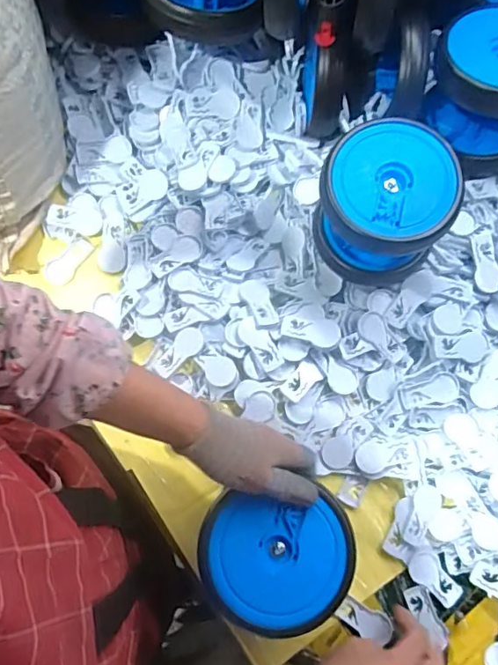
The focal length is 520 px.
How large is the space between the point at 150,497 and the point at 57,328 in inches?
10.49

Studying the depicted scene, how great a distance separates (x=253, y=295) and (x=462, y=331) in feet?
0.770

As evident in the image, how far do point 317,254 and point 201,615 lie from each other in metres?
0.883

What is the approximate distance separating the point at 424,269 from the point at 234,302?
0.713 ft

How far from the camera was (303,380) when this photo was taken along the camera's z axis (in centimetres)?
57.9

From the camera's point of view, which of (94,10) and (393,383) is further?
(94,10)

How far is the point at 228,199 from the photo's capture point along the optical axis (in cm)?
62.6

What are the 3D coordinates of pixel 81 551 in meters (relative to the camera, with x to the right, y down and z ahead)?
(-0.110, 0.144, 0.336)

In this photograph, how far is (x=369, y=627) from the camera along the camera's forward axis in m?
0.517

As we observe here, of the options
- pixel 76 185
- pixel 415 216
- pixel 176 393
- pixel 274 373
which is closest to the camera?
pixel 176 393

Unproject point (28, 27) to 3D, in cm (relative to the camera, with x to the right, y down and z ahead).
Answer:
(-22.1, -30.5, 54.4)

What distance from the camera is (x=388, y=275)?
57.9 centimetres

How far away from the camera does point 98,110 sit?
2.131ft

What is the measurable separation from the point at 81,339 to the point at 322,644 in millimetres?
397

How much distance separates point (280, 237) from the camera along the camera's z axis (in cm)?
63.5

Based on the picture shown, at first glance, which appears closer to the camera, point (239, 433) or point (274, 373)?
point (239, 433)

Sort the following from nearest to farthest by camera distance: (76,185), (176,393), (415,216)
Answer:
(176,393) → (415,216) → (76,185)

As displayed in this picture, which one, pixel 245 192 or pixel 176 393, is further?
pixel 245 192

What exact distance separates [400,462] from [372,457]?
0.030 meters

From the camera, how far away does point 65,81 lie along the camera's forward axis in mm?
687

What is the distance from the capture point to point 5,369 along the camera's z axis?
352 mm

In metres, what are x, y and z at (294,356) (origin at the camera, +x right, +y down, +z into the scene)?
(0.050, 0.027, 0.573)

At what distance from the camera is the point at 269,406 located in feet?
1.866
